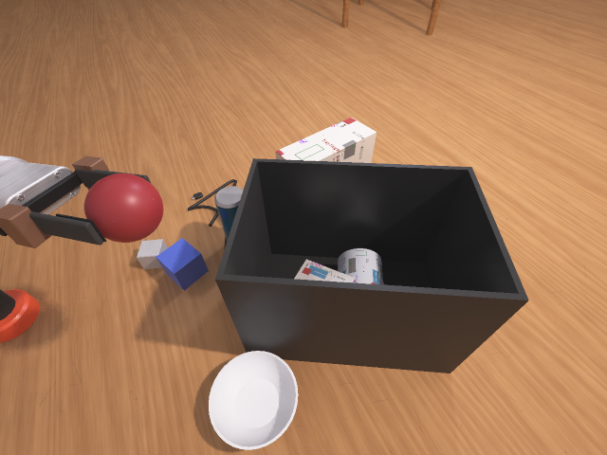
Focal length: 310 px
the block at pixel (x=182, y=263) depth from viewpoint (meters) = 0.528
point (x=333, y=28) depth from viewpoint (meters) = 1.455
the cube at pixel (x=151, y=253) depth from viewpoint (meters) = 0.563
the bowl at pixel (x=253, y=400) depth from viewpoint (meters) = 0.436
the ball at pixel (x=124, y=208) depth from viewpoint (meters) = 0.218
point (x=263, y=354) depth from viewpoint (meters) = 0.446
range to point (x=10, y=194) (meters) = 0.244
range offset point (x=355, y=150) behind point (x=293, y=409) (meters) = 0.116
